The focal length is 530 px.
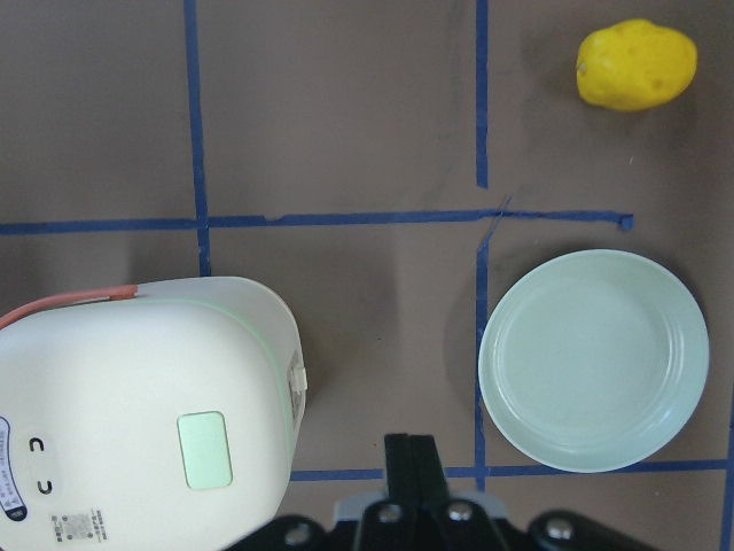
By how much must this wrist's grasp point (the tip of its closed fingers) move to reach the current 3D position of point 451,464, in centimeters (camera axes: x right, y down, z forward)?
(6.2, 12.0, 33.7)

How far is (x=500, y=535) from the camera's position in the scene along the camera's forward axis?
0.353 feet

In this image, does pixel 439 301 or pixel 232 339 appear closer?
pixel 232 339

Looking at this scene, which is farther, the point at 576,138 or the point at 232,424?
the point at 576,138

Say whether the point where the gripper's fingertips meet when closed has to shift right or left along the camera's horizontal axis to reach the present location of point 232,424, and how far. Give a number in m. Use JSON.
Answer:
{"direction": "left", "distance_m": 0.090}

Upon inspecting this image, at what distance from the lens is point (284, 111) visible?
452mm

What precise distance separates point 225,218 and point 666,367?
1.358ft

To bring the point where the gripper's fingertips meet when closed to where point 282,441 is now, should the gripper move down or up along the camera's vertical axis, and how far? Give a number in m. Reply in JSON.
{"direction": "down", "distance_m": 0.041}

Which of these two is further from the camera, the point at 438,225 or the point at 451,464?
the point at 451,464

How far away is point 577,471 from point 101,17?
0.565m

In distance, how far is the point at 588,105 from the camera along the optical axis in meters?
0.452

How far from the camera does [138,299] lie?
0.323 m

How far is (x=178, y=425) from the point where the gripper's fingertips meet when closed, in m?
0.181

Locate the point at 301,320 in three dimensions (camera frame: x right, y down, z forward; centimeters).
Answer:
(-6.6, 4.4, 47.8)

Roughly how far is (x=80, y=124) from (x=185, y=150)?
0.299ft

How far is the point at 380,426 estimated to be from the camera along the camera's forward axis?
1.613 feet

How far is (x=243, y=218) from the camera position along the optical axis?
465 millimetres

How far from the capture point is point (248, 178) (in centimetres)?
46.0

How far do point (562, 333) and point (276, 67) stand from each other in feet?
1.110

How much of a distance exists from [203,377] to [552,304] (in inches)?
12.01

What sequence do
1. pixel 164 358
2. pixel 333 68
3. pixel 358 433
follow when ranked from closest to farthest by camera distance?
pixel 164 358
pixel 333 68
pixel 358 433

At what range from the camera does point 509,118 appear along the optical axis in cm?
45.4

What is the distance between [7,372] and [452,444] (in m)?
0.358

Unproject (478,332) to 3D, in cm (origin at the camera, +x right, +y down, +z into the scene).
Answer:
(9.5, 5.5, 48.0)

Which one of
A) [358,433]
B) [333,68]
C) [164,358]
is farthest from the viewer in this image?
[358,433]

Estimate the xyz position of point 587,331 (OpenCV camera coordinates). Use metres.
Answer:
(0.190, 0.053, 0.471)

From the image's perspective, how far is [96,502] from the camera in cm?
29.8
